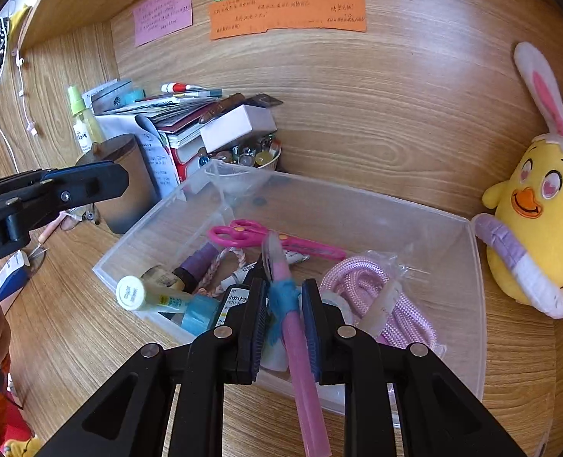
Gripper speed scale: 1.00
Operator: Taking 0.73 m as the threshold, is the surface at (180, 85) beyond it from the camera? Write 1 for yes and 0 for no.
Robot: 0
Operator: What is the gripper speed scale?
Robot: The gripper speed scale is 1.00.
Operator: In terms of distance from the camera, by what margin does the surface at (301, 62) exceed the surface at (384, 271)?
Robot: 0.05 m.
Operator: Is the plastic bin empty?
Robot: No, the bin has several things in it.
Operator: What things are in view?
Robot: A clear plastic bin holding scissors, coiled rope, small bottles and a pink stick-like tool, plus a yellow plush toy, a pile of papers and pens, paper notes and black gripper parts.
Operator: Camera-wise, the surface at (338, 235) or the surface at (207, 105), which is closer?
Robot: The surface at (338, 235).
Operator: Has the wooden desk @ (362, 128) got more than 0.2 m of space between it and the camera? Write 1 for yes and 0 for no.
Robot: 1
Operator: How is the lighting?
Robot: Bright and fairly even.
